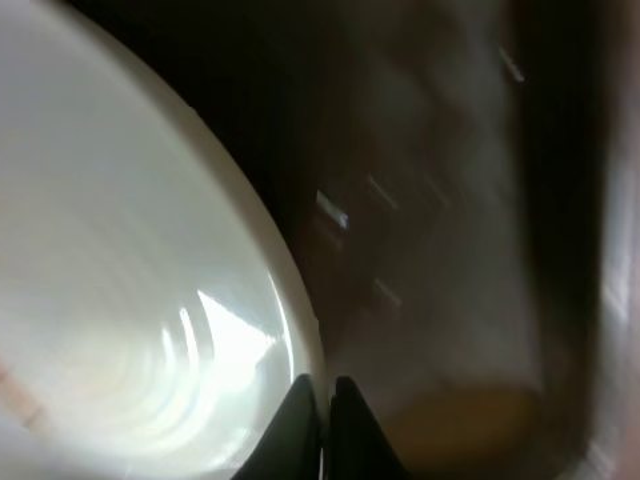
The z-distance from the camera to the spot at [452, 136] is 8.9 cm.
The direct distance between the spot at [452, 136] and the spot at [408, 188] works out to 1.5 cm.
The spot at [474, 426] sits 12.3 cm from the camera.
